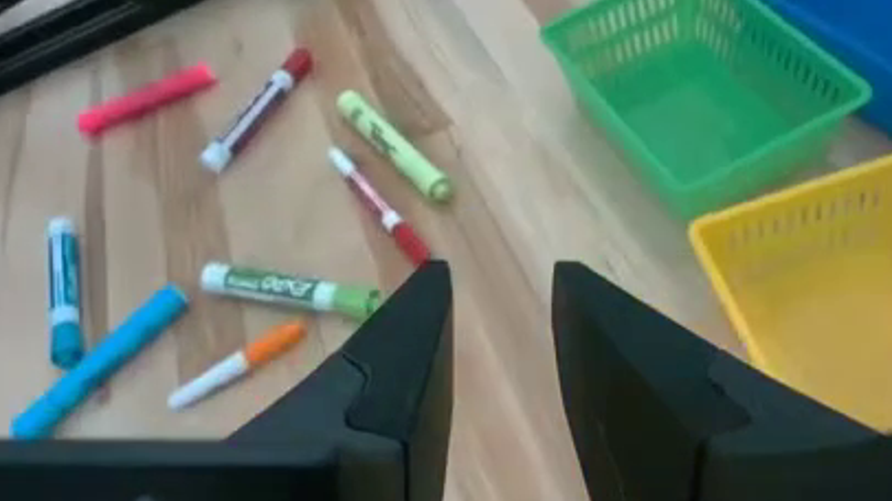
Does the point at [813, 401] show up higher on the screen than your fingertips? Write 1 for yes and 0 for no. 0.
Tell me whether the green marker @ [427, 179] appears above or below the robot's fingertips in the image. The green marker @ [427, 179] appears above the robot's fingertips in the image.
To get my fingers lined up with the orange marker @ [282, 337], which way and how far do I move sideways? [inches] Just about 3.8 inches left.
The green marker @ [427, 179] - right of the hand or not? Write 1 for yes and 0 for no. 0
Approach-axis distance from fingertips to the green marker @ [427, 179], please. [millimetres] That'd be 317 millimetres.
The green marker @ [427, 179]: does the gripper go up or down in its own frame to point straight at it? Go down.
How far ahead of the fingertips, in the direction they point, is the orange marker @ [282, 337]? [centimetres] The orange marker @ [282, 337]: 25.3 centimetres.
